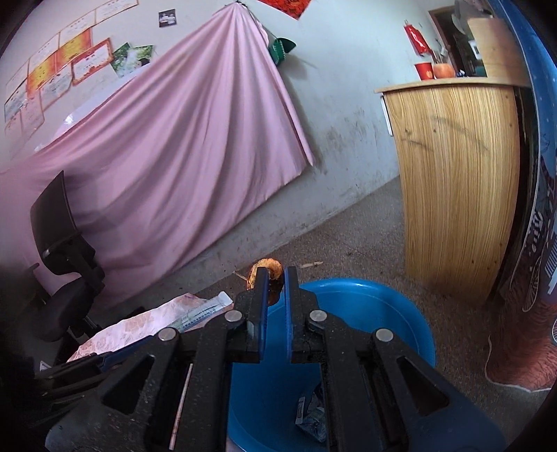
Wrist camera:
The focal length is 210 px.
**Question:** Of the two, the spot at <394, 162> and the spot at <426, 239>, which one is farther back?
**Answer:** The spot at <394, 162>

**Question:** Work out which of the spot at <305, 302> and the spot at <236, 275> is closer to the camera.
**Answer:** The spot at <305, 302>

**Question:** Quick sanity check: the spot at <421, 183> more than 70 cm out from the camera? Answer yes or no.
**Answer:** No

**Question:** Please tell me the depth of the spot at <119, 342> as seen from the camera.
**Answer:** 25.7 cm

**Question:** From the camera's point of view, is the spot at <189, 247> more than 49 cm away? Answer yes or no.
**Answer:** Yes

